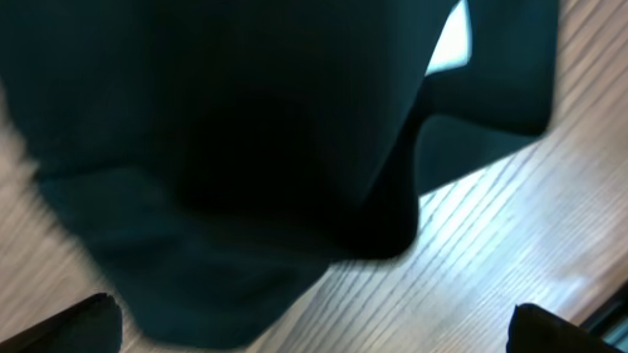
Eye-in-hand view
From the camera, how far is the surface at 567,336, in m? 0.07
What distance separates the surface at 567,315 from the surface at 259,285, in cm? 23
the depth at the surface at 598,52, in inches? 9
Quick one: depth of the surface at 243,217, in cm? 22
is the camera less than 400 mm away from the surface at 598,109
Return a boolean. True
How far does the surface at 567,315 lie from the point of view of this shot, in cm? 30
